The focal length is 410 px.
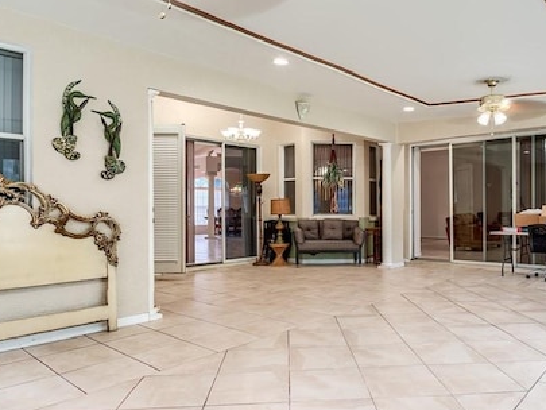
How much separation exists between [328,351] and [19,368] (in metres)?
2.24

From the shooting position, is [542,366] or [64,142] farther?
[64,142]

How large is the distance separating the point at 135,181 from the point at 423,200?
21.6ft

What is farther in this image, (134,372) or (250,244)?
(250,244)

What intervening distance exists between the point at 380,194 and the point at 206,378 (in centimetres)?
592

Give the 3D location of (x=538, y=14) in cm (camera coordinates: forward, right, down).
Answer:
(319, 218, -157)

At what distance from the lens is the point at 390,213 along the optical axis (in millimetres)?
7639

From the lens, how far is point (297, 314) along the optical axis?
14.3 feet

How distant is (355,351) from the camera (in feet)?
10.4

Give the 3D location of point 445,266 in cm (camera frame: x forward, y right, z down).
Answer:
(749, 329, 117)

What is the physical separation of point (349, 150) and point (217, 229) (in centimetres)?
322

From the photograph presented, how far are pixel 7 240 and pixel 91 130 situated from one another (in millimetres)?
1175

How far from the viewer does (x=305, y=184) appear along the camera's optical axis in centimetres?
869

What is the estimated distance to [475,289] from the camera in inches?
211

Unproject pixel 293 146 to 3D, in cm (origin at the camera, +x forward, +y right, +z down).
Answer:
(905, 48, -127)

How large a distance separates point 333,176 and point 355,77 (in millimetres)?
3601

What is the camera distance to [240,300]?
521 cm

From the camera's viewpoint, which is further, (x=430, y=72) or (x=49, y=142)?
(x=430, y=72)

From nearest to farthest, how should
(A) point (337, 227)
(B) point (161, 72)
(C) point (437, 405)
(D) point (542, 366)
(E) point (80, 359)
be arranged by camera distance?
(C) point (437, 405) < (D) point (542, 366) < (E) point (80, 359) < (B) point (161, 72) < (A) point (337, 227)

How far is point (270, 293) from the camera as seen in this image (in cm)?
556

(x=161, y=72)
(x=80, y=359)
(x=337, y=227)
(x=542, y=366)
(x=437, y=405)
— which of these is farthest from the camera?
(x=337, y=227)

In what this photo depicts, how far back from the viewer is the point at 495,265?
7.27 meters

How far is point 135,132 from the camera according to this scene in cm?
436
